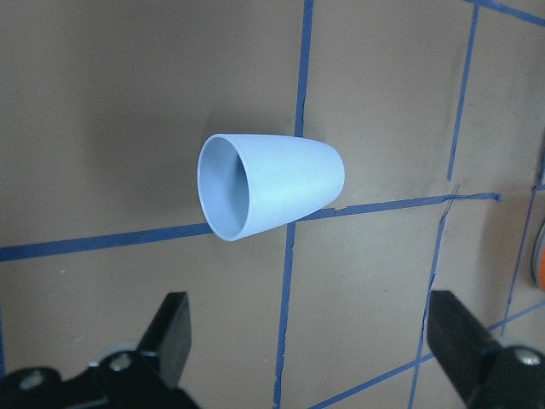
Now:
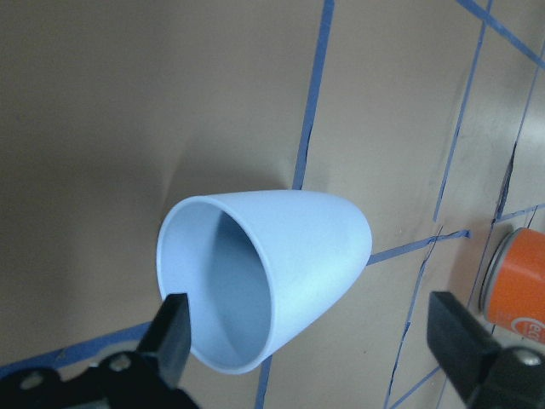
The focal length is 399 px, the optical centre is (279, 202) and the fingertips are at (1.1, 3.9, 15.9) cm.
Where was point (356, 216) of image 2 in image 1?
[332, 157]
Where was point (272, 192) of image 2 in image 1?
[266, 136]
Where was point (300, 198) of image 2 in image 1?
[285, 140]
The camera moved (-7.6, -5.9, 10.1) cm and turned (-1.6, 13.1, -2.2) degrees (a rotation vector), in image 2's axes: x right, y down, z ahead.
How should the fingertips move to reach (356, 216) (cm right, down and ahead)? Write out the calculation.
In image 1: (332, 157)
Lens distortion: small
Corrected for the turn = (332, 157) rotated by (1.6, -13.1, 2.2) degrees = (242, 146)
Disparity in x = 242 - 356 = -114 px
Pixels from centre = 242 - 279 = -37 px
Depth = (focal length * move right - pixels from centre * move ahead) / disparity = (399 * (-7.6) - (-37) * 10.1) / (-114) = (-3032.4 - (-373.7)) / (-114) = -2658.7 / (-114) = 23.3 cm
Right of the camera = (x - centre x) * depth / focal length = (356 - 279) * 23.3 / 399 = 4.5 cm
Down from the camera = (y - centre y) * depth / focal length = (216 - 202) * 23.3 / 399 = 0.8 cm
From the fingertips = (right, down, depth) - fingertips = (4.5, 0.8, 23.3) - (1.1, 3.9, 15.9) = (3.4, -3.1, 7.4) cm
Would the fingertips close on that exact spot? no
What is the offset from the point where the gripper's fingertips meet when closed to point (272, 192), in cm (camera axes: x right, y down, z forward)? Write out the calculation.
In image 1: (266, 136)
Lens distortion: small
Corrected for the turn = (266, 136) rotated by (1.6, -13.1, 2.2) degrees = (175, 120)
Disparity in x = 175 - 272 = -97 px
Pixels from centre = 175 - 279 = -104 px
Depth = (focal length * move right - pixels from centre * move ahead) / disparity = (399 * (-7.6) - (-104) * 10.1) / (-97) = (-3032.4 - (-1050.4)) / (-97) = -1982 / (-97) = 20.4 cm
Right of the camera = (x - centre x) * depth / focal length = (272 - 279) * 20.4 / 399 = -0.4 cm
Down from the camera = (y - centre y) * depth / focal length = (192 - 202) * 20.4 / 399 = -0.5 cm
From the fingertips = (right, down, depth) - fingertips = (-0.4, -0.5, 20.4) - (1.1, 3.9, 15.9) = (-1.5, -4.4, 4.5) cm
Would the fingertips close on that exact spot? no
